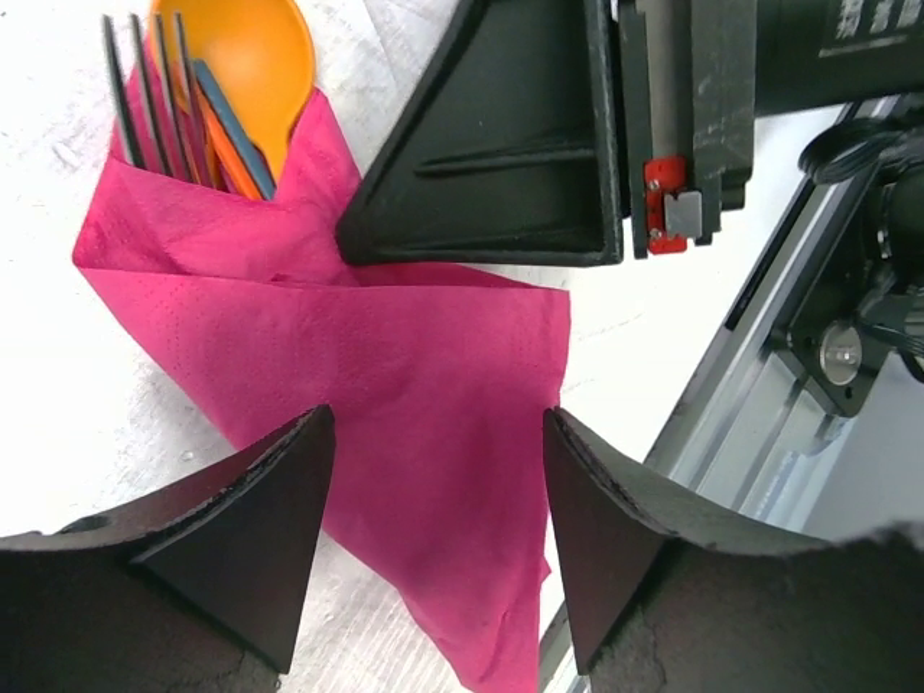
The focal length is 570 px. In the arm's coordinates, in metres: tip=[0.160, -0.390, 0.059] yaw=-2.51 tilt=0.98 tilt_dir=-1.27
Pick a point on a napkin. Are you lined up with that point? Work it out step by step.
Napkin: at (435, 361)
Where the gripper would land, going straight down: (439, 418)
Offset right in the image ≈ -0.002 m
Offset up in the image ≈ 0.015 m
Image right, in the arm's axes = (cos(yaw), sin(yaw)) = (cos(-2.51), sin(-2.51)) = (-0.807, -0.590)
Image up, in the arm's axes = (-sin(yaw), cos(yaw)) = (0.590, -0.807)
Move = offset right × image right + offset up × image up = -0.002 × (-0.807, -0.590) + 0.015 × (0.590, -0.807) = (0.010, -0.011) m
Target = tip + move = (0.160, -0.390) + (0.010, -0.011) = (0.170, -0.401) m
Length of the move = √(0.010² + (-0.011)²) = 0.015 m
Lined up (within 0.02 m)? 0.015 < 0.02, so yes
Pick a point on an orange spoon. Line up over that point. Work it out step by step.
Orange spoon: at (254, 46)
Where the gripper would land, going straight down: (439, 418)
Offset right in the image ≈ -0.046 m
Offset up in the image ≈ 0.102 m
Image right, in the arm's axes = (cos(yaw), sin(yaw)) = (cos(-2.51), sin(-2.51)) = (-0.807, -0.590)
Image up, in the arm's axes = (-sin(yaw), cos(yaw)) = (0.590, -0.807)
Move = offset right × image right + offset up × image up = -0.046 × (-0.807, -0.590) + 0.102 × (0.590, -0.807) = (0.097, -0.055) m
Target = tip + move = (0.160, -0.390) + (0.097, -0.055) = (0.257, -0.445) m
Length of the move = √(0.097² + (-0.055)²) = 0.112 m
Already lined up (within 0.02 m)? 0.112 ≥ 0.02, so no
